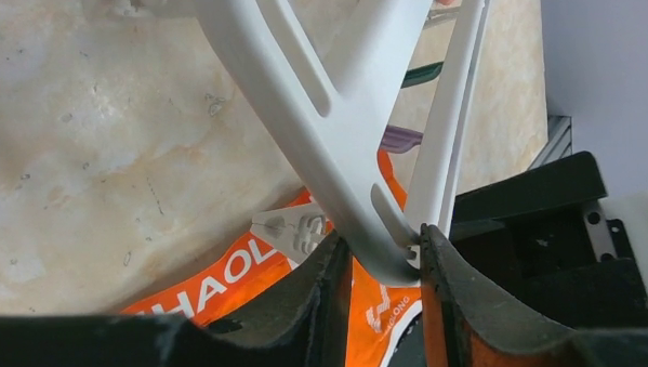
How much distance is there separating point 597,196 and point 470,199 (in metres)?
0.057

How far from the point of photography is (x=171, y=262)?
255mm

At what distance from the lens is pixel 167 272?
0.254 meters

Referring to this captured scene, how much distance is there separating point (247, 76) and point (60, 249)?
16.1 cm

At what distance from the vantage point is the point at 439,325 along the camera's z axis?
8.8cm

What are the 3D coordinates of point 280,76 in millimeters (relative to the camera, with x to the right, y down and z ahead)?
(-9, -22, 99)

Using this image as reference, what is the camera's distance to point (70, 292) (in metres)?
0.223

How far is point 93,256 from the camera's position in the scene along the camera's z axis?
0.746 feet

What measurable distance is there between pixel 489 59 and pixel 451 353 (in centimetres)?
44.6

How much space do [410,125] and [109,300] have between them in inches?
9.92

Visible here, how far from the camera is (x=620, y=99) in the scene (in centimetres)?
60.4

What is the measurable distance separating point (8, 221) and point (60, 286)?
3.6 cm

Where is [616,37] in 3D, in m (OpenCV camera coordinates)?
(0.384, -0.193, 0.564)

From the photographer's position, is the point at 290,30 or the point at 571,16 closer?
the point at 290,30

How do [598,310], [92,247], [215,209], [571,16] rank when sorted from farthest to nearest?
[571,16] → [215,209] → [92,247] → [598,310]

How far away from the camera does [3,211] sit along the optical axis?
0.658 feet

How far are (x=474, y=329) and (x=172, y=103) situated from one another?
0.207 metres

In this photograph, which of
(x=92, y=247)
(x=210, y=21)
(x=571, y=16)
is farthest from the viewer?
(x=571, y=16)

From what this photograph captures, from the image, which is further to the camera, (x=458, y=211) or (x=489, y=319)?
(x=458, y=211)

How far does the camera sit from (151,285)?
0.818 feet

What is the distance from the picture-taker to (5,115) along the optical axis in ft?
0.641

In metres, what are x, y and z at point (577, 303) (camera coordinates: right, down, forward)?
(0.113, 0.054, 0.197)

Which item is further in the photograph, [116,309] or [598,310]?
[116,309]
